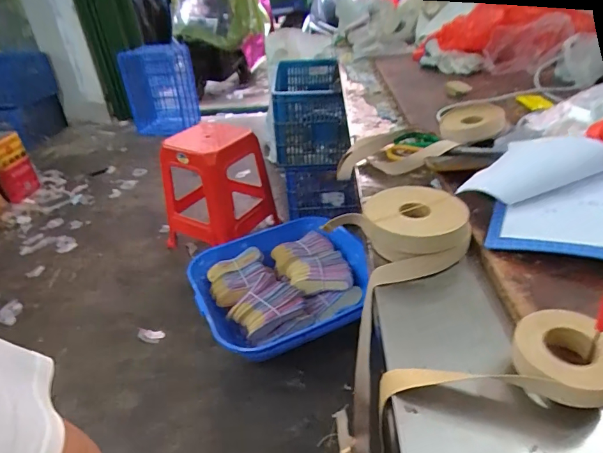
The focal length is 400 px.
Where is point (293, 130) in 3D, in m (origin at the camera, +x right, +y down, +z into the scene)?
(-0.035, -0.389, 1.637)

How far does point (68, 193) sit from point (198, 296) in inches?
62.40

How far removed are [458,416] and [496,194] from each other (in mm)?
321

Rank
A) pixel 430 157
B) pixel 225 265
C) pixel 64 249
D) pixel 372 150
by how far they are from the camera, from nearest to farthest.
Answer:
pixel 430 157
pixel 372 150
pixel 225 265
pixel 64 249

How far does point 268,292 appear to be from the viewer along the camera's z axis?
1.34m

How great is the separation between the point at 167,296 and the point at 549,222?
129.9cm

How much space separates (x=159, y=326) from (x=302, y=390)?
56.6 cm

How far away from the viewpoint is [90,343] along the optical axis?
4.579 feet

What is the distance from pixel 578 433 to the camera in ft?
1.14

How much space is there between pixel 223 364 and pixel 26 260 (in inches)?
48.50

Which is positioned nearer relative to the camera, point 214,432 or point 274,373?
point 214,432

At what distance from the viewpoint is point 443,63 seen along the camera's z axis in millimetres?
1145

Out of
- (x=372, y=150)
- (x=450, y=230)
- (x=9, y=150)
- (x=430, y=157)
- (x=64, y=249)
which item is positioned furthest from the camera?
(x=9, y=150)

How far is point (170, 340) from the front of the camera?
4.483 ft

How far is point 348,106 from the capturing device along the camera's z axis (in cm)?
106.9

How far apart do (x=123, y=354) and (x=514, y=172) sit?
130.0cm

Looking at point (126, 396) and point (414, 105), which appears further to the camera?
point (126, 396)

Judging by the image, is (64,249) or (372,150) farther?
(64,249)

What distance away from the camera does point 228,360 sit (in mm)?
1258

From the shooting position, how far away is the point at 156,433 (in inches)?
42.72

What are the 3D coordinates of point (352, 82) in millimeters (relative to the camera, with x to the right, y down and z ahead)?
(155, -439, 1247)

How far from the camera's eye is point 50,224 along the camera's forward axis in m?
2.08

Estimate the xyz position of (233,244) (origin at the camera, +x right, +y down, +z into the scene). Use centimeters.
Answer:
(-25.9, 6.9, 151.5)
